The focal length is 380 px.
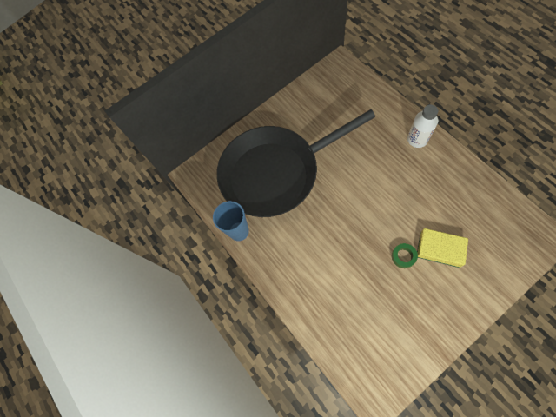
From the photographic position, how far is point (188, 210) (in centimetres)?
166.7

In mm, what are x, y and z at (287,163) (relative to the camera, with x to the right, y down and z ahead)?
(23, -111, 934)

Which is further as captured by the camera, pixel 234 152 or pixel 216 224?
pixel 234 152

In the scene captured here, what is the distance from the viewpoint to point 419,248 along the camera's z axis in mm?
813

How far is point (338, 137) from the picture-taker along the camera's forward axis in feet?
2.929

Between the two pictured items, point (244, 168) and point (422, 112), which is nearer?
point (422, 112)

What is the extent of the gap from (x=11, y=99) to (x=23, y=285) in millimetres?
1941

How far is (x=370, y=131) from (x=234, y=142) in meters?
0.341

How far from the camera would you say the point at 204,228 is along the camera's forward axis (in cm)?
162.9

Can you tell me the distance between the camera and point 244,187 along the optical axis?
0.924 meters

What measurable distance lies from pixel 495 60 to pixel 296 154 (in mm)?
1403

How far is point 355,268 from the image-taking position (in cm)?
83.1

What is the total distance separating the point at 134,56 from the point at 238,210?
5.240 feet

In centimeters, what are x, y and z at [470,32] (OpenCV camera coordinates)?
(94.4, -86.3, 184.2)

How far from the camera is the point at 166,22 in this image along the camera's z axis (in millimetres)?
2078

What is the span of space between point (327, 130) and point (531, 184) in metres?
1.093

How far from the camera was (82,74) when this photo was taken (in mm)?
2009

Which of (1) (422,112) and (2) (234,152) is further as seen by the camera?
(2) (234,152)

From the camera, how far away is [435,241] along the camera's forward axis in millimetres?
802

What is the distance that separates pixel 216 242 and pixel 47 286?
1024mm

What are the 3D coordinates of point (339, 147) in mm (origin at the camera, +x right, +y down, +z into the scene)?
(153, -153, 939)
